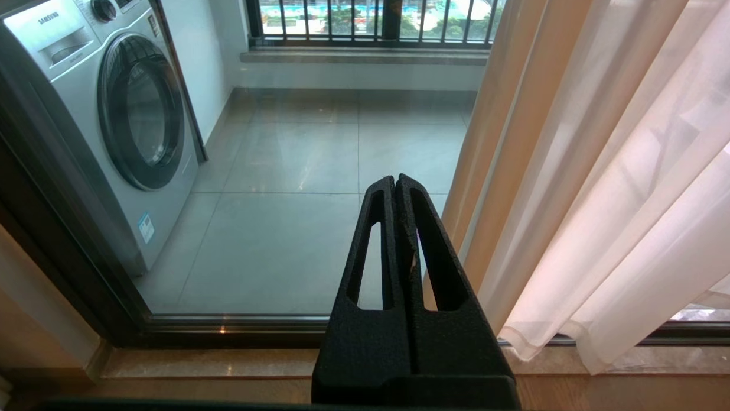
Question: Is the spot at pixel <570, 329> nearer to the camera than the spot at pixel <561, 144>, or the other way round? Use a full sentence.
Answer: Looking at the spot at pixel <561, 144> and the spot at pixel <570, 329>, the camera sits closer to the spot at pixel <561, 144>.

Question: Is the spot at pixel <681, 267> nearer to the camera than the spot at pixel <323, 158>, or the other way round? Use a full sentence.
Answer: Looking at the spot at pixel <323, 158> and the spot at pixel <681, 267>, the camera sits closer to the spot at pixel <681, 267>.

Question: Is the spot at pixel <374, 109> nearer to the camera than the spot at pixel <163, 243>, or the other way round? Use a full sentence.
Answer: Looking at the spot at pixel <163, 243> and the spot at pixel <374, 109>, the camera sits closer to the spot at pixel <163, 243>.

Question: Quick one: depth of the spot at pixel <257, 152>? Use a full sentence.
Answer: The estimated depth of the spot at pixel <257, 152> from the camera is 1.77 m.

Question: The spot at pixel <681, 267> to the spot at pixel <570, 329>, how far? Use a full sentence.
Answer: The spot at pixel <681, 267> and the spot at pixel <570, 329> sit about 0.42 m from each other.

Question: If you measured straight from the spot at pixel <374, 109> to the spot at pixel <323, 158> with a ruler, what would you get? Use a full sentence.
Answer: The estimated distance from the spot at pixel <323, 158> to the spot at pixel <374, 109> is 0.47 m.

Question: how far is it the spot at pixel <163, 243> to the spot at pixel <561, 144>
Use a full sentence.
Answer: Taking depth into account, the spot at pixel <163, 243> and the spot at pixel <561, 144> are 1.30 m apart.

